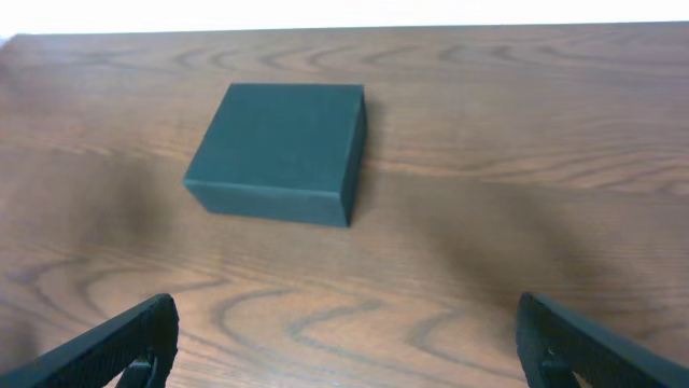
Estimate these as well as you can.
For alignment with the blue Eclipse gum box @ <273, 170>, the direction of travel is left.
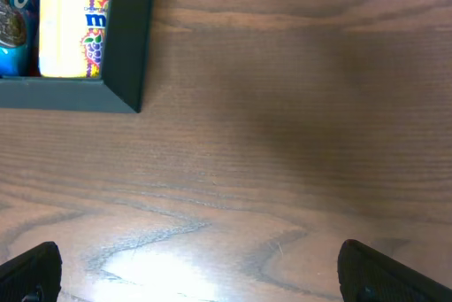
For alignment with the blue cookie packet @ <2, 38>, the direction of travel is left.
